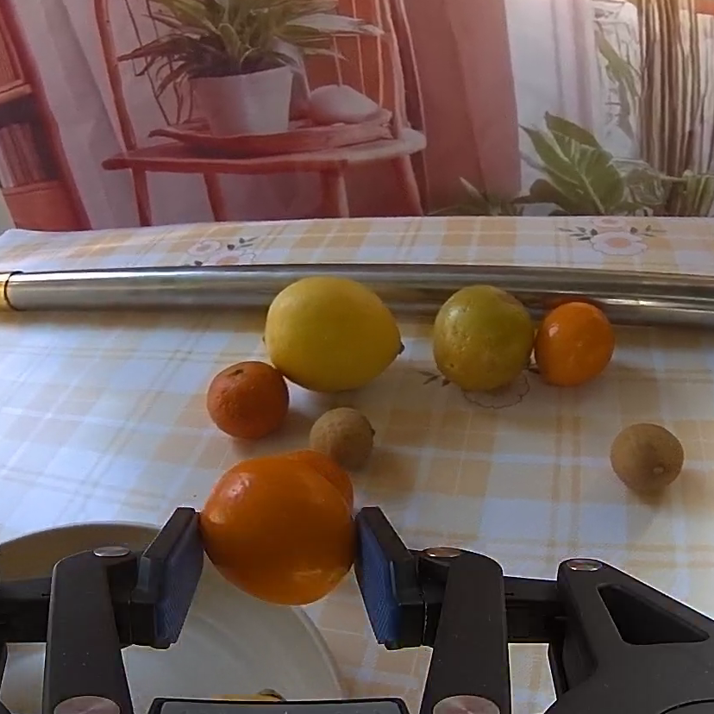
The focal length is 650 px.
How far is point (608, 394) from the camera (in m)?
0.272
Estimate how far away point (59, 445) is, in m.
0.330
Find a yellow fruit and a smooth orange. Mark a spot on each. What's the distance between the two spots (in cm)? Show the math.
Yellow fruit: pixel (329, 332), depth ≈ 28.9 cm
Smooth orange: pixel (573, 343), depth ≈ 26.8 cm
Difference across the image ≈ 10.9 cm
Depth difference = 28.9 − 26.8 = 2.1 cm
Distance = √(difference across the image² + depth difference²) = √(10.9² + 2.1²) = 11.1 cm
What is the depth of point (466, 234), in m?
0.423
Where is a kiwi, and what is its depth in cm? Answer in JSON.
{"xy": [645, 453], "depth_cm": 21.5}
